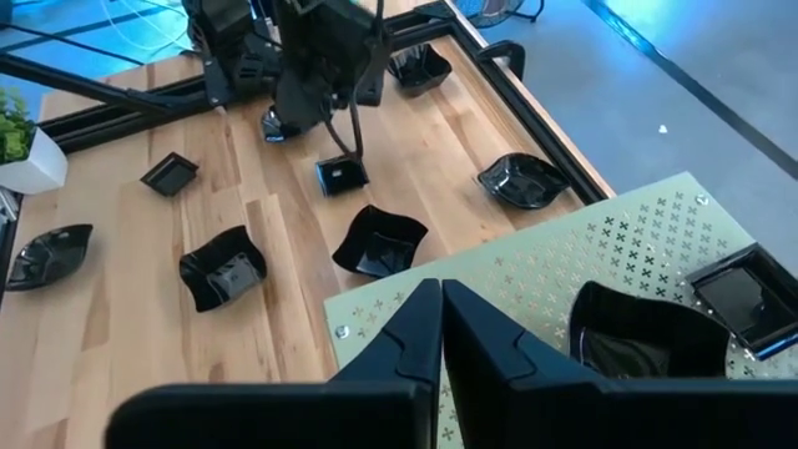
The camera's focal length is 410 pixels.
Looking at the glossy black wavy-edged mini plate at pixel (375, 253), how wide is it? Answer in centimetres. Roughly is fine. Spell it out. Eight centimetres.
